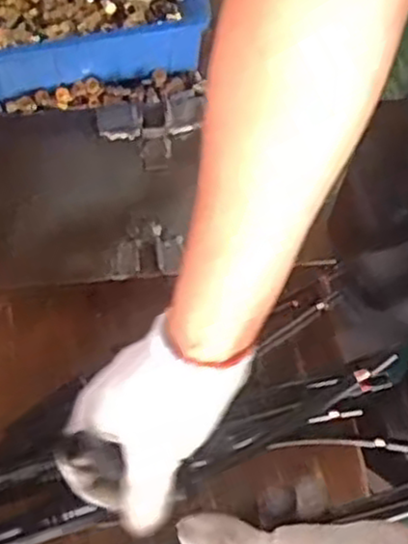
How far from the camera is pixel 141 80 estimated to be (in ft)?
2.362

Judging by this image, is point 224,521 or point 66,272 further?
point 66,272

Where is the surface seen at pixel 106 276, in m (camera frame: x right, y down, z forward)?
(-0.083, 0.003, 0.638)

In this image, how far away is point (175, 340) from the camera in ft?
1.421

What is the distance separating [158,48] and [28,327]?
0.279 metres

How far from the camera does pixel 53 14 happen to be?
673mm

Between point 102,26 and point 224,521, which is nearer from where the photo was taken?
point 224,521

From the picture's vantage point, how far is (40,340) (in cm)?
63.4

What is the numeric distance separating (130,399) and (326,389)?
21.8 cm

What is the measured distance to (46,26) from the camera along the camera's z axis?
665mm

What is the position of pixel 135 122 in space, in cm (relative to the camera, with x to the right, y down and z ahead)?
(-6.4, -13.9, 69.0)

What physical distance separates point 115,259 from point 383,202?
0.231 metres

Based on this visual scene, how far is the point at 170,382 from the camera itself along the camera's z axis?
451mm

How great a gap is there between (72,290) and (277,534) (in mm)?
291

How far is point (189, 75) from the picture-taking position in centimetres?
72.1

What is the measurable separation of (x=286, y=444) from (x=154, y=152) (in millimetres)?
279

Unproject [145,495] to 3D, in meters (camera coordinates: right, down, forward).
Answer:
(-0.036, 0.136, 0.465)

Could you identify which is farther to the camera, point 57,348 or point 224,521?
point 57,348

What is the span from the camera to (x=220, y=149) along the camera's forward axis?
1.357 feet

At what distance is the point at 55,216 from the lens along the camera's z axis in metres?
0.639

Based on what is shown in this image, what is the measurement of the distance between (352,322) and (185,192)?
247 millimetres
